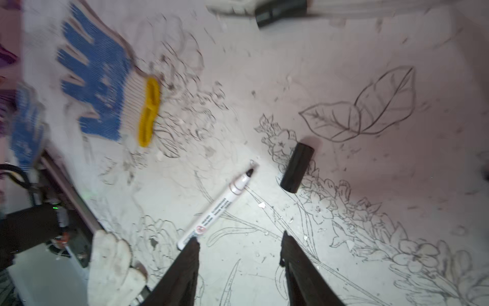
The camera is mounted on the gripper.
Estimate the straight-line distance from the gripper tips to the loose pen at pixel x=215, y=211.
Answer:
6.8 centimeters
Is the blue-dotted glove at pixel x=97, y=79 inside 60 centimeters of the manipulator's finger tips?
Answer:
Yes
Tell me the horizontal and vertical moves to align the end effector with the black cap at pixel x=297, y=167.
Answer:
Right 4.3 centimeters, up 2.0 centimeters
How far away along the pointing direction is the black cap at pixel x=297, y=167 from the gripper fingertips?
Answer:
4.4 centimeters
